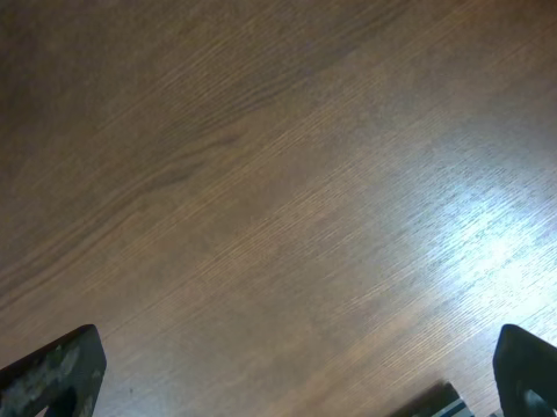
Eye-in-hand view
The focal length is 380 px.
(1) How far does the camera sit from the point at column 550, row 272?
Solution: 34.5 centimeters
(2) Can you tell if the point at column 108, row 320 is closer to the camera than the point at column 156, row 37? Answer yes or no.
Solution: no
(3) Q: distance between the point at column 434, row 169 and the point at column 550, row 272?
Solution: 15.9 centimeters
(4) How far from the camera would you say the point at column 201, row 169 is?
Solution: 32.3 centimeters
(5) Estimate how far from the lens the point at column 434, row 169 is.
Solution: 32.4 centimeters
